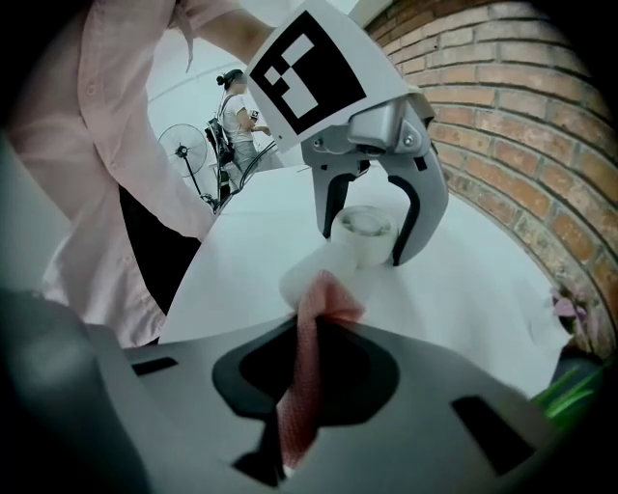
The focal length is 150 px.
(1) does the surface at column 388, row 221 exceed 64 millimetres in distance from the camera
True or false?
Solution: True
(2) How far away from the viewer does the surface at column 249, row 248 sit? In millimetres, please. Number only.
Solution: 195
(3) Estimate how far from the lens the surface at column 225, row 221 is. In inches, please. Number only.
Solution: 10.5
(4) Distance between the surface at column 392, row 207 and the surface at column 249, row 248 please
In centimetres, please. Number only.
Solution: 25.9
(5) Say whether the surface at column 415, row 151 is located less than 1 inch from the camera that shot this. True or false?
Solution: False
